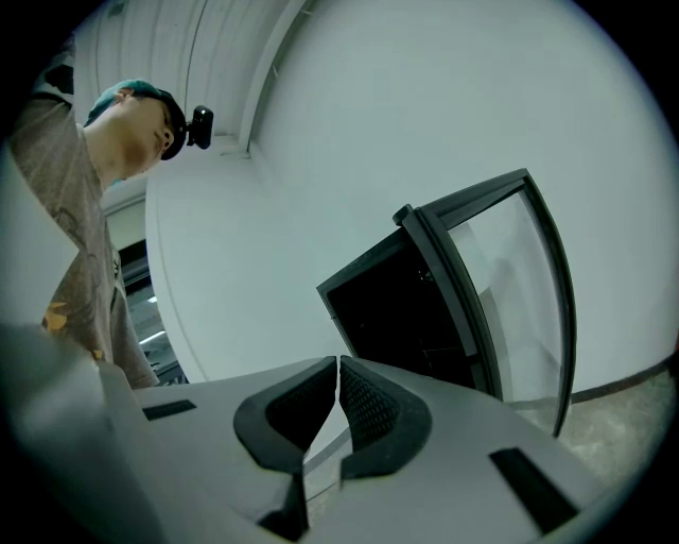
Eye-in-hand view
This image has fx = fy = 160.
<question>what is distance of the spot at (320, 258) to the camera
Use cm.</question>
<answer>I'd say 104.9 centimeters.</answer>
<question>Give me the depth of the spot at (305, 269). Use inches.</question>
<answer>Depth: 46.3 inches.</answer>
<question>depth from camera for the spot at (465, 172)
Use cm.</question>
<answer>About 40.8 centimeters.</answer>
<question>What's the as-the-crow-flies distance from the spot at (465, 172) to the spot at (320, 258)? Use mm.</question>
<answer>roughly 878 millimeters</answer>
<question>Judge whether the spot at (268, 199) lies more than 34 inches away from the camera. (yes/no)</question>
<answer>yes</answer>
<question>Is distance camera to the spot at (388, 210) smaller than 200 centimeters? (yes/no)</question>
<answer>yes</answer>
